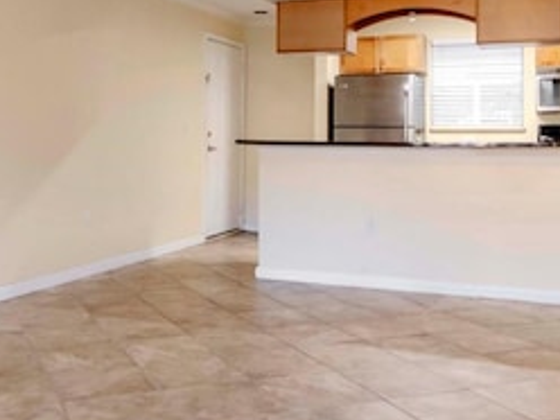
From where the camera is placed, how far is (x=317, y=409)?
2.81m

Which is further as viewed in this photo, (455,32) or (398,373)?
(455,32)

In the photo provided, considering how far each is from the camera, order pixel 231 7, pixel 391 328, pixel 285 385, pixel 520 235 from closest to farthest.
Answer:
pixel 285 385 < pixel 391 328 < pixel 520 235 < pixel 231 7

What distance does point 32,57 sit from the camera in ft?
14.5

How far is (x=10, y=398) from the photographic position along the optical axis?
274 cm

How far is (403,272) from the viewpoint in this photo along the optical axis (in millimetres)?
5130

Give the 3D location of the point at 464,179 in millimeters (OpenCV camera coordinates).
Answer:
(1166, -215, 4996)

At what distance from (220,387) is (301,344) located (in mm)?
770

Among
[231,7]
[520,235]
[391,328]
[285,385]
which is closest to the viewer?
[285,385]

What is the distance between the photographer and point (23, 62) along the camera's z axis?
4.33 m

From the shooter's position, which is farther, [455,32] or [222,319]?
[455,32]

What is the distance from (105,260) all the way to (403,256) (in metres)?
2.13

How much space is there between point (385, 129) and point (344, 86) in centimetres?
58

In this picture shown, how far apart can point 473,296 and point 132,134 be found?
2708 millimetres

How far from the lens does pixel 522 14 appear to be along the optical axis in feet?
16.1

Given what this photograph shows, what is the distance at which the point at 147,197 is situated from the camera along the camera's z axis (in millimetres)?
5946

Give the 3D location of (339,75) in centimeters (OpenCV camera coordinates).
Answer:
(57, -136, 739)

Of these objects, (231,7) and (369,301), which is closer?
(369,301)

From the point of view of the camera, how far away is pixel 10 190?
4.30 m

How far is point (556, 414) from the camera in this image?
9.59 feet

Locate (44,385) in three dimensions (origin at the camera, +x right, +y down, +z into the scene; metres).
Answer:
(-0.97, 0.71, 2.91)

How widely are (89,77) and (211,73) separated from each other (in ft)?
7.13

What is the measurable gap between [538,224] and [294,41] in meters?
2.03
